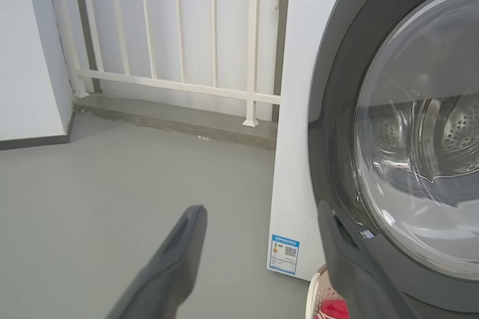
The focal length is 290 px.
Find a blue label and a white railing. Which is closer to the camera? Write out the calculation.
Blue label: pixel (284, 254), depth ≈ 65.0 cm
White railing: pixel (252, 50), depth ≈ 118.2 cm
Comparison: 65.0 < 118.2
Closer: blue label
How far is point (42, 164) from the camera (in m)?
1.130
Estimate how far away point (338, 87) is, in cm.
44.7
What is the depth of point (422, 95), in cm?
46.2
